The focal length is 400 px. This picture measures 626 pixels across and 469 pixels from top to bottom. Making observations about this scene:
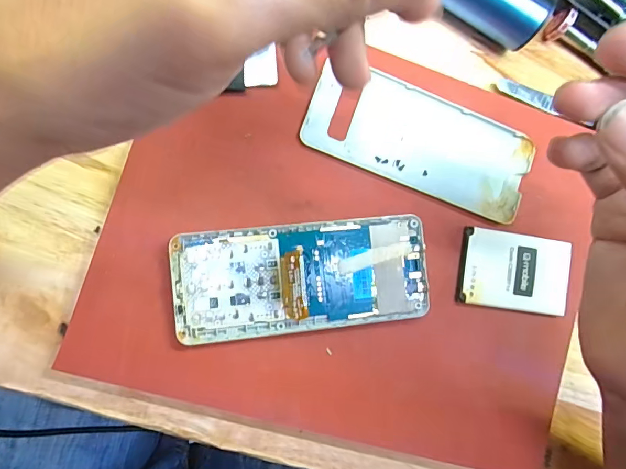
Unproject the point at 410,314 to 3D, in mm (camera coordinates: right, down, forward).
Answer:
(48, 40, 203)

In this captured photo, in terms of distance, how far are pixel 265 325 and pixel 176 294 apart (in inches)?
1.70

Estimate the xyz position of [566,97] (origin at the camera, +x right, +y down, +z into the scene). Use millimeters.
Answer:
(84, -46, 139)

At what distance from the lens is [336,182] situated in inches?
7.97

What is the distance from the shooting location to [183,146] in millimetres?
188

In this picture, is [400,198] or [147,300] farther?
[400,198]

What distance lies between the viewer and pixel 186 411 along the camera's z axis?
191mm

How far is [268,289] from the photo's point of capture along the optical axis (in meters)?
0.189

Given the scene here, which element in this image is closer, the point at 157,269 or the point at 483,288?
the point at 157,269

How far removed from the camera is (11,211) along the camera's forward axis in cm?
17.9

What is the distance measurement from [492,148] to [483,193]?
0.079 ft

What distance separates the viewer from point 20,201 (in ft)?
0.589

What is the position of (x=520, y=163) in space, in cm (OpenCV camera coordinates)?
(11.1, -3.8, 22.2)

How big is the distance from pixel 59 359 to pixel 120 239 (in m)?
0.059

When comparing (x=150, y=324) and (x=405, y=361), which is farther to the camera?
(x=405, y=361)

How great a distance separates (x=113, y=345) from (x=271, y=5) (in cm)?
16.2

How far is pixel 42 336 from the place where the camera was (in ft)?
0.591

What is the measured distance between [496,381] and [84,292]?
21.1 cm

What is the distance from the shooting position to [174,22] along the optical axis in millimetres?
68

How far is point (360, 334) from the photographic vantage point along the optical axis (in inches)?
7.92

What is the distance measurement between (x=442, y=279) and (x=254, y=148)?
0.381 feet
